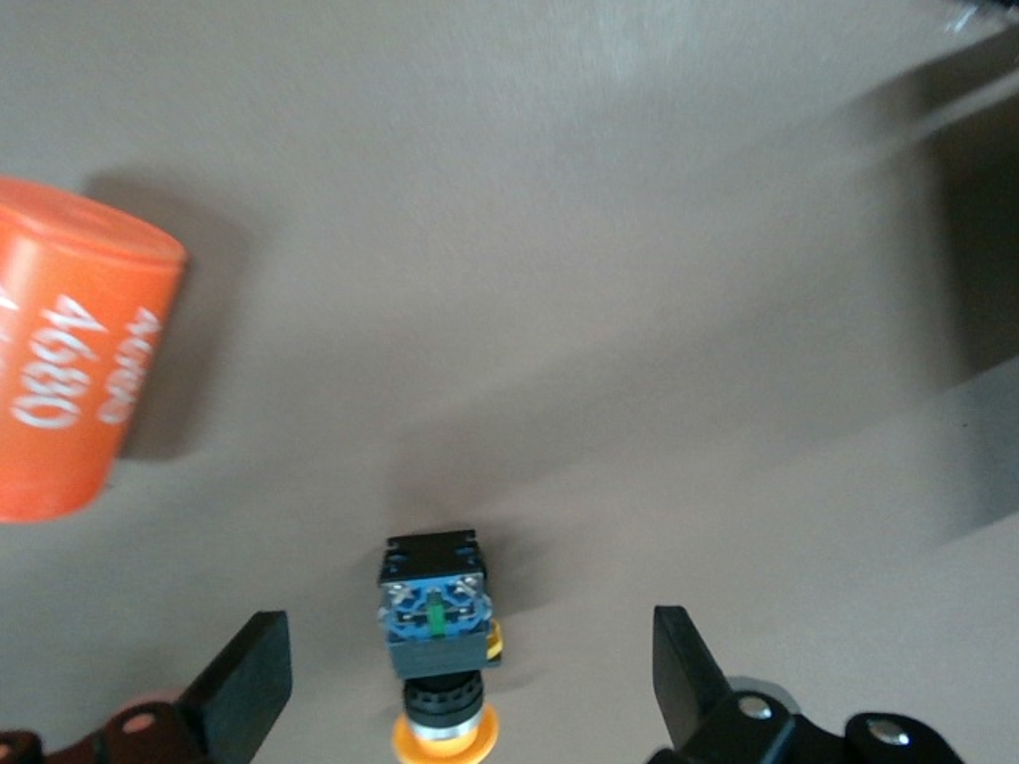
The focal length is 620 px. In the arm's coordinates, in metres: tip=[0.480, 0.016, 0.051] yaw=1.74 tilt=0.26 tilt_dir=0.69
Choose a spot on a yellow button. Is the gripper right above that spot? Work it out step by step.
Yellow button: pixel (435, 637)
Going straight down, the gripper lands at: (463, 507)
Gap right in the image ≈ -0.012 m
Gap up in the image ≈ -0.031 m
Image right, in the arm's axes = (cos(yaw), sin(yaw)) = (cos(1.74), sin(1.74)) = (-0.168, 0.986)
Image up, in the arm's axes = (-sin(yaw), cos(yaw)) = (-0.986, -0.168)
Move = gap right × image right + gap up × image up = -0.012 × (-0.168, 0.986) + (-0.031) × (-0.986, -0.168) = (0.033, -0.007) m
Target = tip + move = (0.480, 0.016) + (0.033, -0.007) = (0.513, 0.009) m
Length of the move = √(0.033² + (-0.007)²) = 0.034 m
Lined up (within 0.02 m)? 0.034 ≥ 0.02, so no
